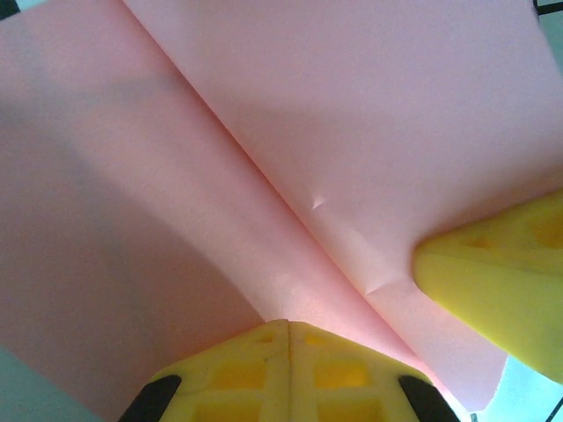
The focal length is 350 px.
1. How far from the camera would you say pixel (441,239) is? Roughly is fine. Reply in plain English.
Its depth is about 8 cm.
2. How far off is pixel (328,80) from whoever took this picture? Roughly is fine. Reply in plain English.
Around 8 cm.
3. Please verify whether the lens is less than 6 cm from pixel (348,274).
no
